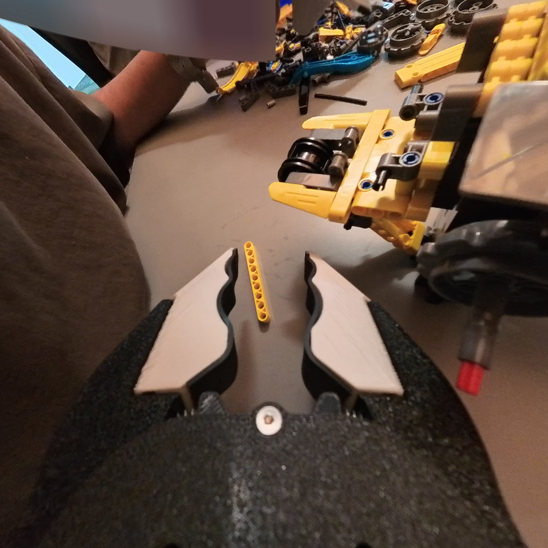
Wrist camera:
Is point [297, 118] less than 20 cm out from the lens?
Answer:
No
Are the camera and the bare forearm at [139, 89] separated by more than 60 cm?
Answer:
No
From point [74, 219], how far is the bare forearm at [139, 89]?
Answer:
26.6 cm
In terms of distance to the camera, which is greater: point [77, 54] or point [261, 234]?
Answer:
Point [77, 54]
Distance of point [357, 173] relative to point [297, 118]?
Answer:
19.8 cm
